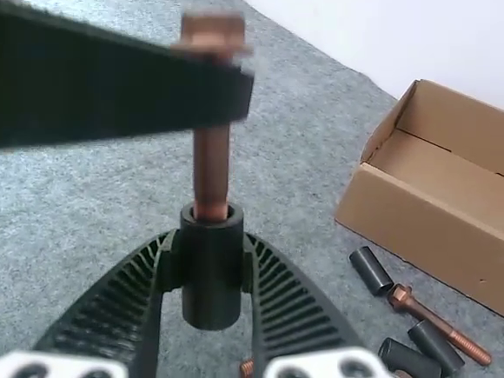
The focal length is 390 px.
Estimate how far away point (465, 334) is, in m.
0.288
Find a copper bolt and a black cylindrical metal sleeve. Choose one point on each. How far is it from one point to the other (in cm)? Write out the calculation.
Copper bolt: pixel (401, 299), depth ~ 28.4 cm
Black cylindrical metal sleeve: pixel (377, 280), depth ~ 29.2 cm
Offset across the image ~ 1.8 cm
Depth offset = 29.2 - 28.4 = 0.8 cm
Distance = sqrt(offset across the image**2 + depth offset**2) = sqrt(1.8**2 + 0.8**2) = 2.0 cm
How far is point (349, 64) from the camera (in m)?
0.558
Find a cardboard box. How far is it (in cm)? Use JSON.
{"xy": [423, 195], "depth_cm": 28.5}
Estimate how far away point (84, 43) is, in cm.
6.6
